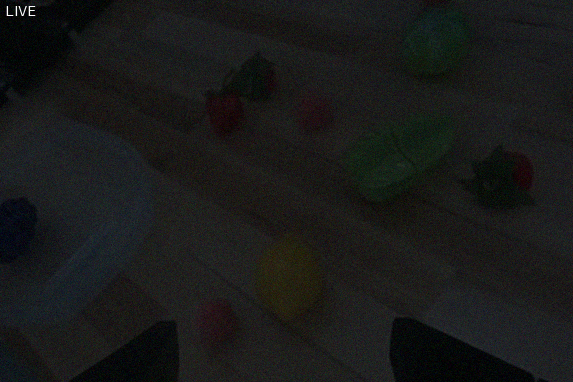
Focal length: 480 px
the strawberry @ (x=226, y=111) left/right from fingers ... Left 2.3cm
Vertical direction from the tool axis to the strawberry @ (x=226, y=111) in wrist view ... Up
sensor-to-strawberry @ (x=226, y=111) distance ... 40.9cm
